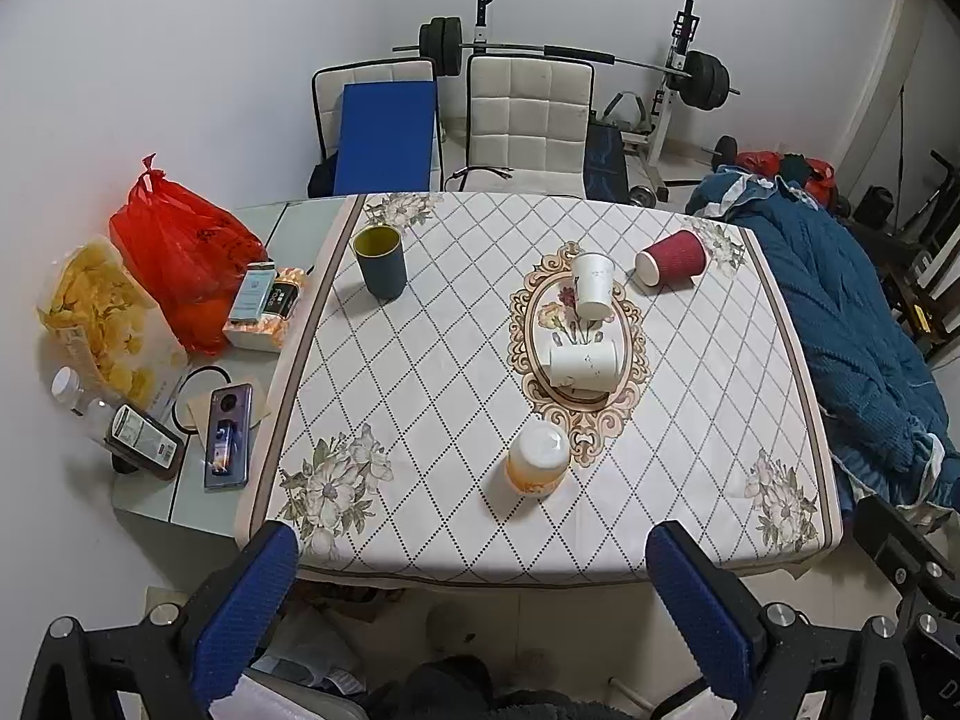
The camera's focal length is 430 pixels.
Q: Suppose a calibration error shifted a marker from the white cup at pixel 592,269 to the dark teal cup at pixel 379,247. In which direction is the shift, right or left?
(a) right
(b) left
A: b
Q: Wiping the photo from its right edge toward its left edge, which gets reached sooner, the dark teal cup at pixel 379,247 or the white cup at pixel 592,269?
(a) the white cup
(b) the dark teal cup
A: a
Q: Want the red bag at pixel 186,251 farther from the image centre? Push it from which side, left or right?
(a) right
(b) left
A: a
